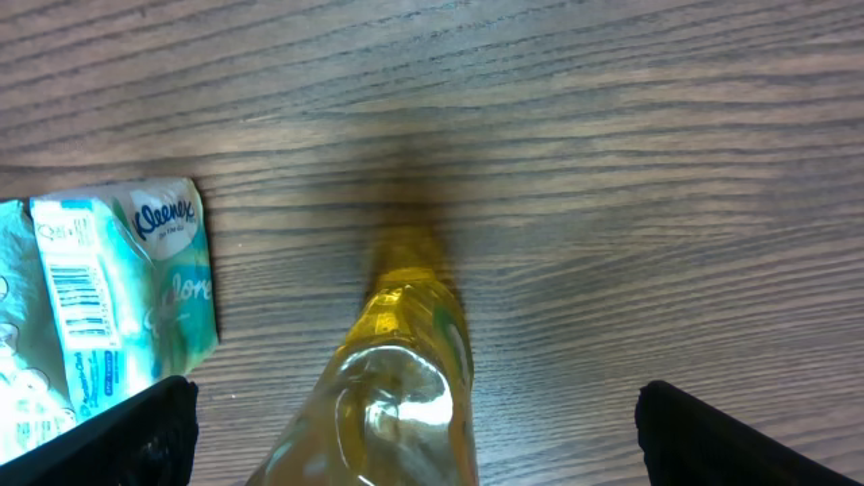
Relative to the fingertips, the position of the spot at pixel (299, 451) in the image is lower.
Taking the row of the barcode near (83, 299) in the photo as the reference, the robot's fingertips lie below it.
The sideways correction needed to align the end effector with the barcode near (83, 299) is 10.4 cm to the left.
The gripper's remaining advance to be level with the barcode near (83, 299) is 3.8 cm.
